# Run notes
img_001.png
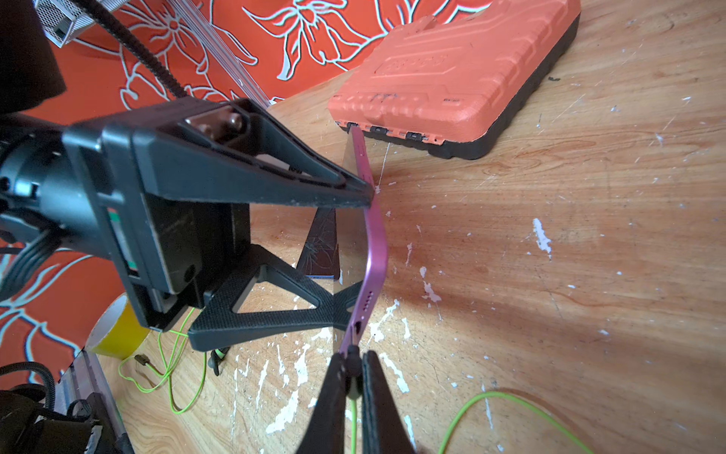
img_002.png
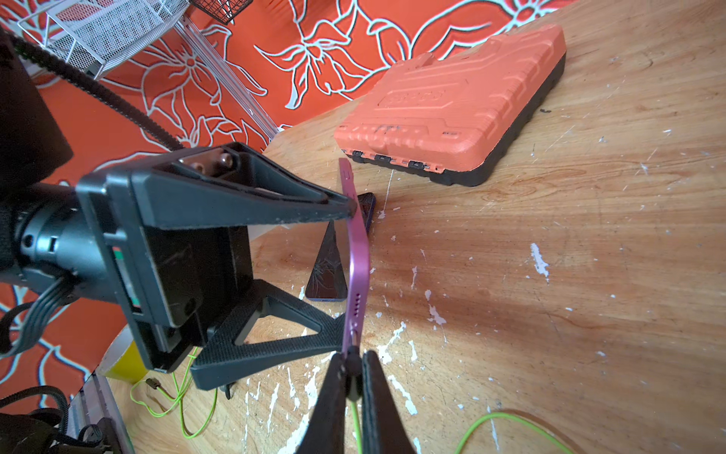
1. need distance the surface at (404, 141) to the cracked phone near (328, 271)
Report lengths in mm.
173 mm.
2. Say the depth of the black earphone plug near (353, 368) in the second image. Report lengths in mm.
91 mm.
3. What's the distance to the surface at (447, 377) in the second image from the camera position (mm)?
185 mm.
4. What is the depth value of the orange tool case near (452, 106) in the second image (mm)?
283 mm.
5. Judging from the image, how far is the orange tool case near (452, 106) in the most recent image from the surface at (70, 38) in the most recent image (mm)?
677 mm.
